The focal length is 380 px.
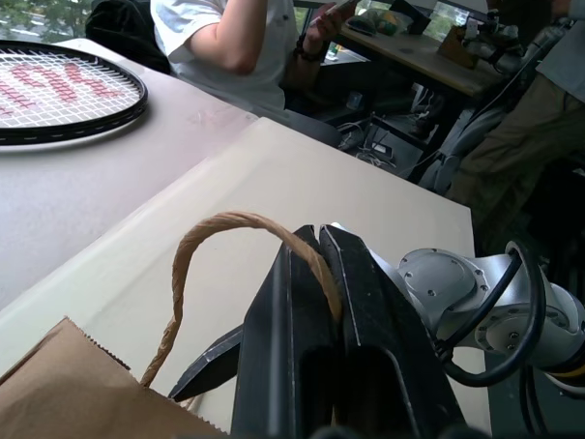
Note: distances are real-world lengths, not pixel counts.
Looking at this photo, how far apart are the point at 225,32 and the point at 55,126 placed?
44.9cm

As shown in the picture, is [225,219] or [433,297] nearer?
[225,219]

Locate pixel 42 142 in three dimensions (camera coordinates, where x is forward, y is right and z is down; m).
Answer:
(0.410, -0.273, -0.084)

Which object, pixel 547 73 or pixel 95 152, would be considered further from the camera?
pixel 547 73

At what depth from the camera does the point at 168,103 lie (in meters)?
0.590

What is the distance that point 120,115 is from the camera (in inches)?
19.25

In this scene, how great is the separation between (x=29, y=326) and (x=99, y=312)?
0.045 m

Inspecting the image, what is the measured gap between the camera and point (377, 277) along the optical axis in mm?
73

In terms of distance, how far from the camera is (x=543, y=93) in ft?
3.927

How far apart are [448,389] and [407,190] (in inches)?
22.22

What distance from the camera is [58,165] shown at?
402mm

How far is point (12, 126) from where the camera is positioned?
0.398m

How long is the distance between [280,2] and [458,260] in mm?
918

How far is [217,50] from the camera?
30.22 inches

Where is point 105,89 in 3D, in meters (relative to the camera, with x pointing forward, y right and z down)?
(0.539, -0.266, -0.186)

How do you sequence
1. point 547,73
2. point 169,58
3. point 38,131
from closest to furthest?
point 38,131 → point 169,58 → point 547,73

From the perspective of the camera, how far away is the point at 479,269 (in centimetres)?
25.5

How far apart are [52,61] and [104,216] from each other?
33.6 centimetres

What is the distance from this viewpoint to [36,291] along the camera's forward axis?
0.943ft

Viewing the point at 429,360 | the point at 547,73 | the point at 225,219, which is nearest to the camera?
the point at 429,360

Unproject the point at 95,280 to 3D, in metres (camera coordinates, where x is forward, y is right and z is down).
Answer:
(0.312, -0.163, 0.051)

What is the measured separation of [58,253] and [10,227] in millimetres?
49

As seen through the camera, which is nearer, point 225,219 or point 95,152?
point 225,219
